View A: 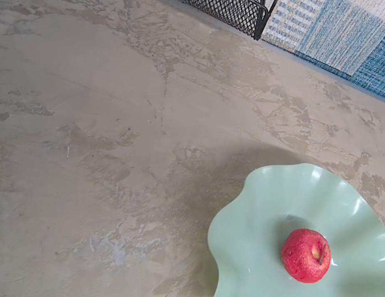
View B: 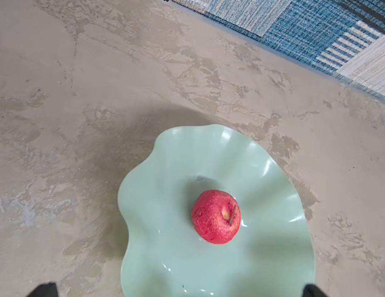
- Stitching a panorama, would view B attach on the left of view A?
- no
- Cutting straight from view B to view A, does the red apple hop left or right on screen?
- right
